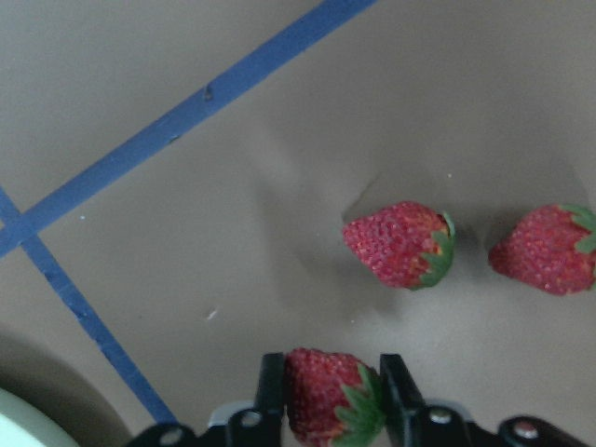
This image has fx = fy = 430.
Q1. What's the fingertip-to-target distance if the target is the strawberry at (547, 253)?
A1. 8.6 centimeters

